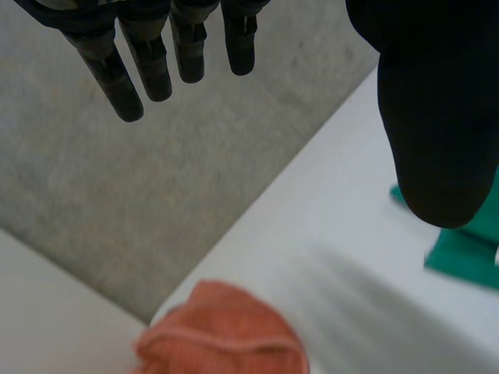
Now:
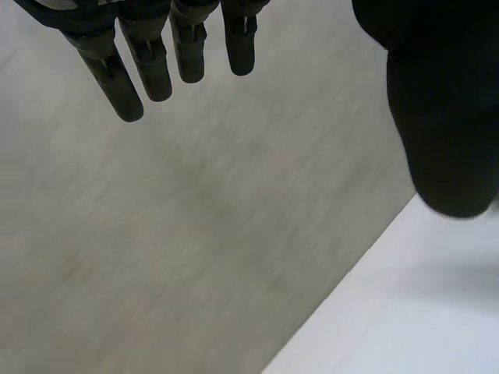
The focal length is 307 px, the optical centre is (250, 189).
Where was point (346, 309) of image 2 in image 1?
[353, 111]
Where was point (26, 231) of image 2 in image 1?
[35, 61]
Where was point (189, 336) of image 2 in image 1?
[207, 149]
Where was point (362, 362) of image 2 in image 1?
[361, 141]
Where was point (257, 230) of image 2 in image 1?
[261, 44]
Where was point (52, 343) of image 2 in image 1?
[90, 159]
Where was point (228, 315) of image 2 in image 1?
[240, 129]
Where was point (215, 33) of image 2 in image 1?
out of view
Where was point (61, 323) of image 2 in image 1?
[93, 143]
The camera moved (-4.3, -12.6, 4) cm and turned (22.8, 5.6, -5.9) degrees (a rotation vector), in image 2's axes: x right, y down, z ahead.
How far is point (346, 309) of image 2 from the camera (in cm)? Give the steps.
Same point in image 1: (353, 111)
Lens distortion: small
Corrected for the turn = (353, 111) rotated by (-22.8, -5.6, 5.9) degrees = (320, 244)
Disparity in y = 244 − 309 = -65 px
Pixels from centre = 244 − 189 = 55 px
Depth = (focal length × move down − pixels from centre × move ahead) ÷ disparity = (307 × (-12.6) − 55 × 4) ÷ (-65) = (-3868.2 − 220) ÷ (-65) = -4088.2 ÷ (-65) = 62.9 cm
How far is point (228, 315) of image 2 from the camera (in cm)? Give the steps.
Same point in image 1: (240, 129)
Lens distortion: small
Corrected for the turn = (240, 129) rotated by (-22.8, -5.6, 5.9) degrees = (209, 250)
Disparity in y = 250 − 315 = -65 px
Pixels from centre = 250 − 189 = 61 px
Depth = (focal length × move down − pixels from centre × move ahead) ÷ disparity = (307 × (-12.6) − 61 × 4) ÷ (-65) = (-3868.2 − 244) ÷ (-65) = -4112.2 ÷ (-65) = 63.3 cm
